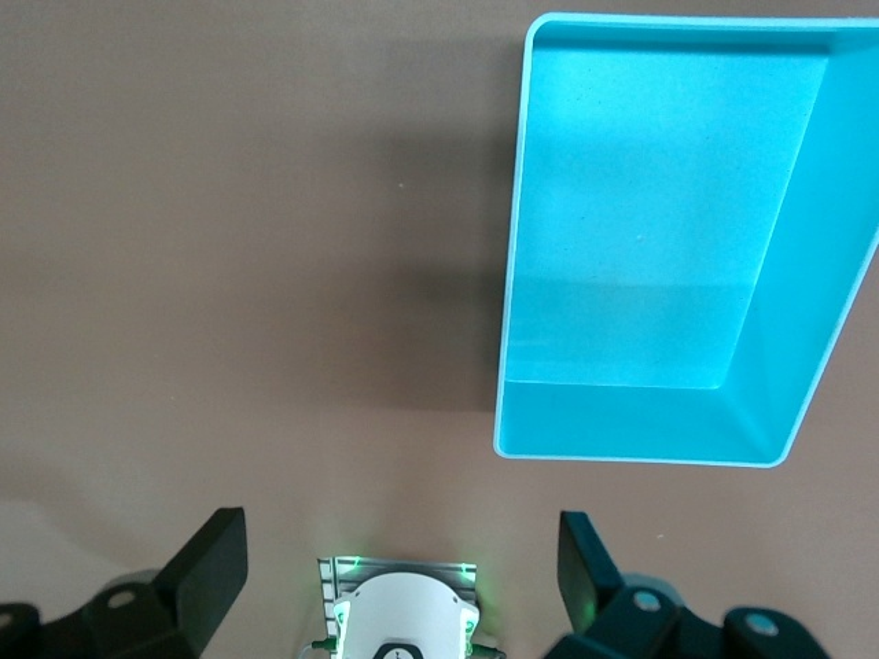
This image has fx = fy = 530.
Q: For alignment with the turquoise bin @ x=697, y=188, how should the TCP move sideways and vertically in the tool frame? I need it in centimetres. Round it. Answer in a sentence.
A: I'd say 22 cm to the right and 14 cm up.
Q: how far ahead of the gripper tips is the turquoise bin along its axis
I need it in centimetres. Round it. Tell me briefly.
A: About 28 cm.
